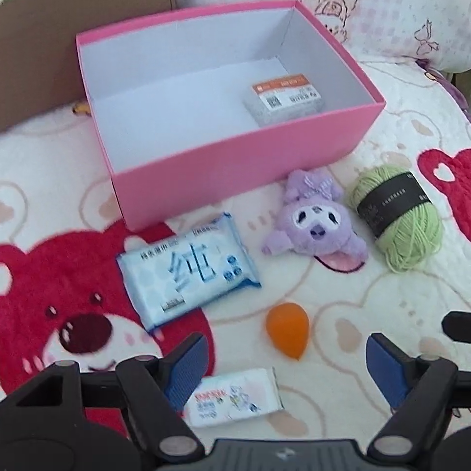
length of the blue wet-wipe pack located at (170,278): 12.4 centimetres
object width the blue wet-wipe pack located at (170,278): 7.3 centimetres
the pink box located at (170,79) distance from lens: 43.3 centimetres
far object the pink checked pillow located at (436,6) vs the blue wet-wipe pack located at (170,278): the pink checked pillow
